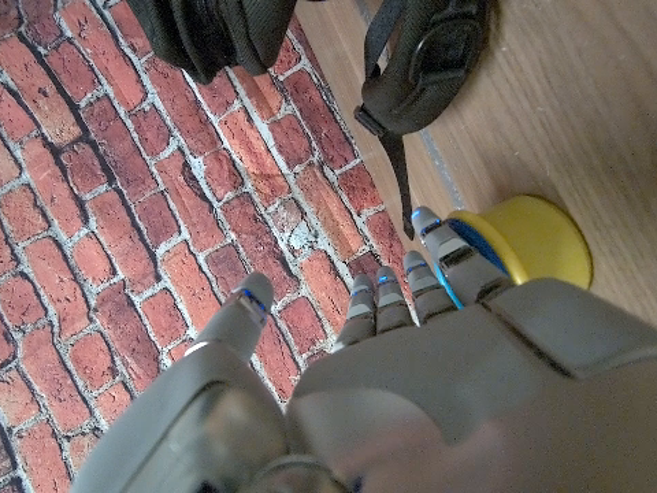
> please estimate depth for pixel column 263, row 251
563 millimeters
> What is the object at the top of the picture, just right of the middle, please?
It is a dark strap with a buckle.
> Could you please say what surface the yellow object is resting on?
A wood-look surface
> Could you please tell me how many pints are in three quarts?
Six pints
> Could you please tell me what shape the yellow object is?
It is round, like a short cylinder or ring.
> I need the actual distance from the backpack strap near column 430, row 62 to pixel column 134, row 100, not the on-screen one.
620 millimeters
